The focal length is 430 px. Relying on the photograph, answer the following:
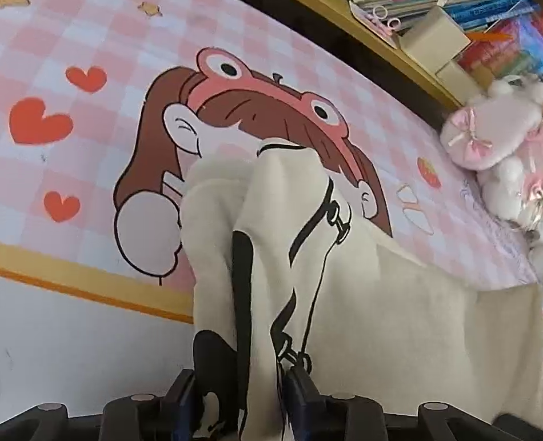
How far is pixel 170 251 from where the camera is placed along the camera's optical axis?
0.636 ft

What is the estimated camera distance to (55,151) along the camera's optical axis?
0.184 metres

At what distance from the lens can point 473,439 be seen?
7.3cm

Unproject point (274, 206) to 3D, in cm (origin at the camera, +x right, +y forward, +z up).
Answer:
(0.1, 16.0, 0.5)

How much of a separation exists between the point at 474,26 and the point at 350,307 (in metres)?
0.480

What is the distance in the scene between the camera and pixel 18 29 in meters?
0.210

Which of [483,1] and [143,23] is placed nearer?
[143,23]

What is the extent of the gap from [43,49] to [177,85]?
0.089 metres

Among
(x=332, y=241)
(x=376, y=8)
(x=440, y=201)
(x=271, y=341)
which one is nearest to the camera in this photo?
(x=271, y=341)

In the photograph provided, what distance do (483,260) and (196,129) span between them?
32.3 centimetres

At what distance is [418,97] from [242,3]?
25.2 cm

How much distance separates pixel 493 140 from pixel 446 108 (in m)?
0.087

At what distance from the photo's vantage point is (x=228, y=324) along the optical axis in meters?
0.138

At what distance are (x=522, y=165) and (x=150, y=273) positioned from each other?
45.9 centimetres

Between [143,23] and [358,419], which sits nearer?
[358,419]

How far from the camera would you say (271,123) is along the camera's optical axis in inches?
11.67

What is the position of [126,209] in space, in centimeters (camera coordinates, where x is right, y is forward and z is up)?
(-6.7, 19.2, 0.6)

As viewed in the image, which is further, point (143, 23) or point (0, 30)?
point (143, 23)

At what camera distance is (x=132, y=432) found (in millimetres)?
75

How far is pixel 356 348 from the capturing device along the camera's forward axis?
185 millimetres

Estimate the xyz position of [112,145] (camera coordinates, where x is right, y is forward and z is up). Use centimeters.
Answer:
(-8.0, 20.7, 4.0)

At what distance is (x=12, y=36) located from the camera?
8.04 inches

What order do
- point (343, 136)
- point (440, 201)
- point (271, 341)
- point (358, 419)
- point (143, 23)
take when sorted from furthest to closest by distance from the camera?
1. point (440, 201)
2. point (343, 136)
3. point (143, 23)
4. point (271, 341)
5. point (358, 419)
